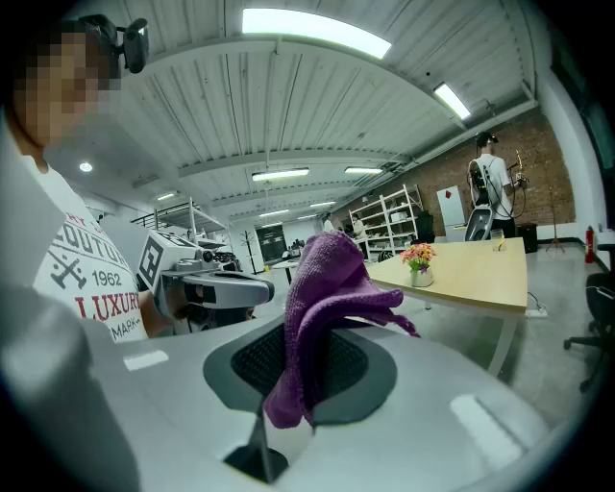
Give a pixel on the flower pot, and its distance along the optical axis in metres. (x=420, y=276), 0.57 m
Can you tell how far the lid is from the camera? I'd need a view that shows the lid, and this one doesn't.
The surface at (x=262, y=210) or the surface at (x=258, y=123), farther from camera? The surface at (x=262, y=210).
